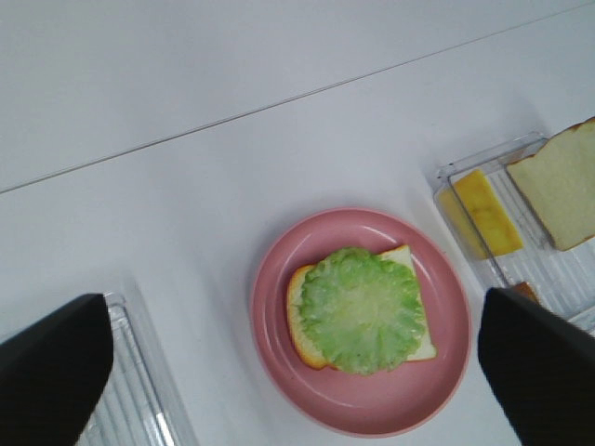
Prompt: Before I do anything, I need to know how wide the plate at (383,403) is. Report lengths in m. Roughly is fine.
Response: 0.21 meters

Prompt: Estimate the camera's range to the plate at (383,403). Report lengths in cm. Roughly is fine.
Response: 42 centimeters

